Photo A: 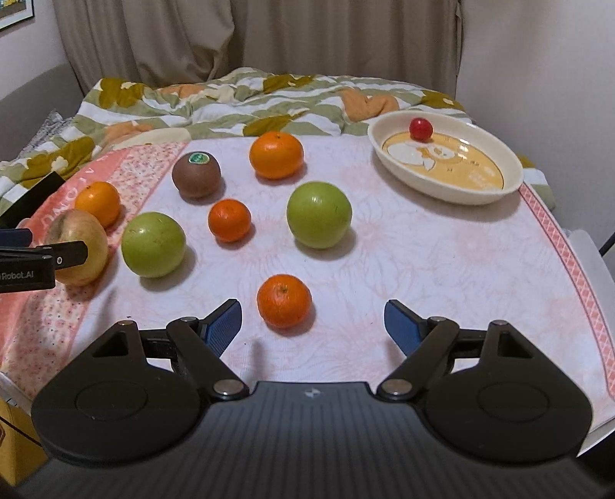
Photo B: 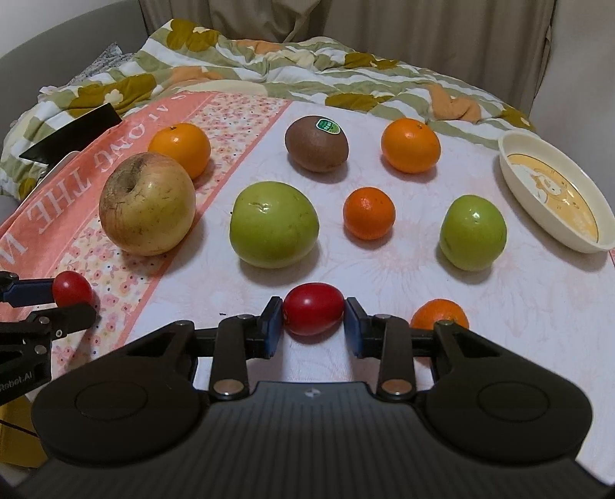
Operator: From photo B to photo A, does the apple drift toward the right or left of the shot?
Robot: Left
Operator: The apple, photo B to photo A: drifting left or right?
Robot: Left
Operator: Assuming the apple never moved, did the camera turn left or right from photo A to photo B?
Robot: Left
